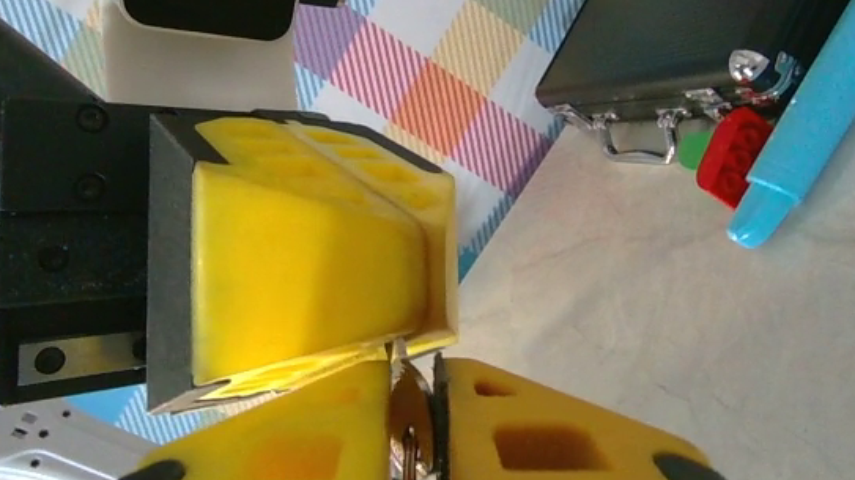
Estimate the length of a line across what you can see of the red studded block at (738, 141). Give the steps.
True size ≈ 6.4 cm
Edges: (713, 198), (752, 110)
Size in pixels = √((752 - 713)² + (198 - 110)²) = 96 px
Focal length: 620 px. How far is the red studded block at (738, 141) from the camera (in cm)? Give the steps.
Depth = focal length × true size / size in pixels = 620 × 6.4 / 96 = 41.3 cm
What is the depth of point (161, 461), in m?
0.063
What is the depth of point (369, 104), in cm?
74.3
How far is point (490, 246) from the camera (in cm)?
70.5
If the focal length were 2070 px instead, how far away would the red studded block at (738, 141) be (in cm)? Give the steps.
Depth = focal length × true size / size in pixels = 2070 × 6.4 / 96 = 138.0 cm
